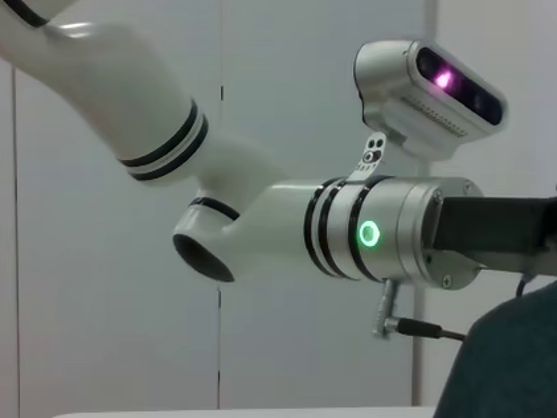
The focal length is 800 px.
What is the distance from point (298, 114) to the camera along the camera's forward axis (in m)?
1.20

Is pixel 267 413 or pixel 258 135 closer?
pixel 267 413

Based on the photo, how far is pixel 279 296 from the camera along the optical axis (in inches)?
49.18

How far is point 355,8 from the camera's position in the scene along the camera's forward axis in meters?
1.19

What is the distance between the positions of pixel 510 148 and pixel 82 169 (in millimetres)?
621

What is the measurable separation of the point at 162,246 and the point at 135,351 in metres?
0.17

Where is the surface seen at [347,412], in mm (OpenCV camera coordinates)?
(62, 184, 723)

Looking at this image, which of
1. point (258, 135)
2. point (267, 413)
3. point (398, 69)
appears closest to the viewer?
point (398, 69)

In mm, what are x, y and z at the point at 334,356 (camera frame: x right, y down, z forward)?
(89, 236, 1274)

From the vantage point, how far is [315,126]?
47.34 inches

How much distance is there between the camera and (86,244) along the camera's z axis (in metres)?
1.23

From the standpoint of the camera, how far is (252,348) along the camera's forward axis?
1.26 meters

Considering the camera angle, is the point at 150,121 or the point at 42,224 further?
the point at 42,224

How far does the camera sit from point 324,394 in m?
1.29

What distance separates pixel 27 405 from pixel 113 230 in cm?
30.6

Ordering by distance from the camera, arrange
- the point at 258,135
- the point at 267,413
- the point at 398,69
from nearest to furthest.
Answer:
the point at 398,69
the point at 267,413
the point at 258,135

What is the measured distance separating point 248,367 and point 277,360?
4.7 cm

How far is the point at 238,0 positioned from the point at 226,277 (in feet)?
2.14

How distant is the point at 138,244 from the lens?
123.1 cm

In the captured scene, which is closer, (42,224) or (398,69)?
(398,69)

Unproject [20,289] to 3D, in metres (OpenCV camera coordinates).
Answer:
(-0.392, 0.122, 1.224)

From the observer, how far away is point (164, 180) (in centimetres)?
59.4

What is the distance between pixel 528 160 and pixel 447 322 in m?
0.33
